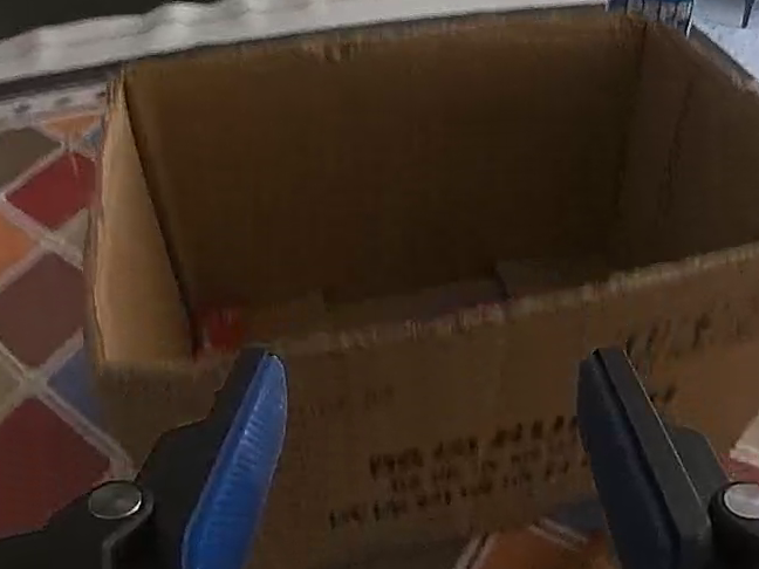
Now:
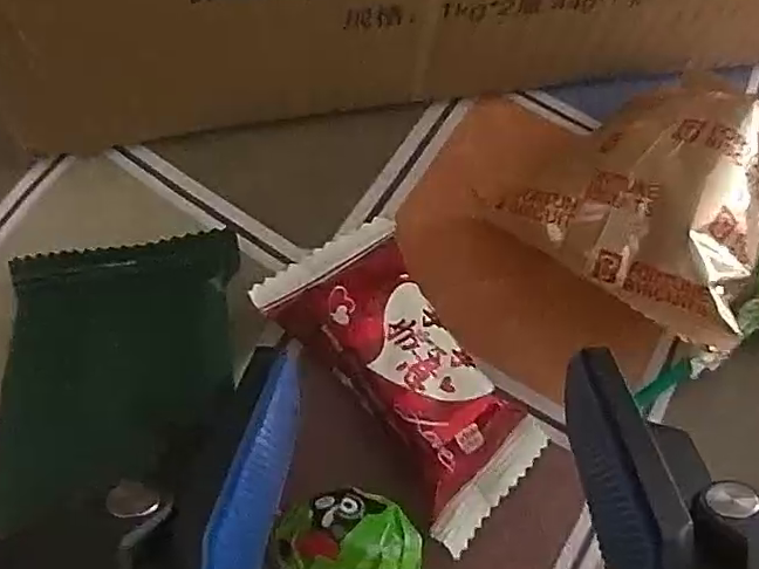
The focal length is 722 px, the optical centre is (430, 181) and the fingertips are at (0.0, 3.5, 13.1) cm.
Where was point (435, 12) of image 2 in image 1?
[470, 505]
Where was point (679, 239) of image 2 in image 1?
out of view
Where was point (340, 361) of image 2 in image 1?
out of view
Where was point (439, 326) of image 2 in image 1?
out of view
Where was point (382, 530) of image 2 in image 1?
out of view
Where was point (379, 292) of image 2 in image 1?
out of view
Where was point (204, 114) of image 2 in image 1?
[333, 557]
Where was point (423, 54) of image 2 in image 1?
[465, 518]
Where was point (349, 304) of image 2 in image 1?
out of view
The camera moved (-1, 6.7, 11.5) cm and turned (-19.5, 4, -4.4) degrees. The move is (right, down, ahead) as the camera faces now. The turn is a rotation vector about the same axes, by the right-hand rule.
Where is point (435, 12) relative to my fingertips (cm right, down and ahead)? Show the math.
Match in image 1: (470, 505)
Lens distortion: too large to triangulate
Depth by eye ≈ 15.0 cm
Right of the camera = (x − centre x) × depth / focal length = (435 − 430) × 15.0 / 722 = 0.1 cm
Down from the camera = (y − centre y) × depth / focal length = (12 − 181) × 15.0 / 722 = -3.5 cm
Offset = (right, down, depth) − fingertips = (0.1, -3.5, 15.0) − (0.0, 3.5, 13.1) = (0.1, -7.0, 1.9) cm
Would closing now pinch that exact spot? no
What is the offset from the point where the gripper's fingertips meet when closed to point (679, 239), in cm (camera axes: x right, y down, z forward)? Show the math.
Match in image 1: out of view, so can't triangulate
Depth by eye ≈ 13.3 cm
Right of the camera ≈ 4.8 cm
Down from the camera ≈ 1.1 cm
Offset = (right, down, depth) − fingertips = (4.8, 1.1, 13.3) − (0.0, 3.5, 13.1) = (4.8, -2.4, 0.2) cm
Would closing now pinch that exact spot? no
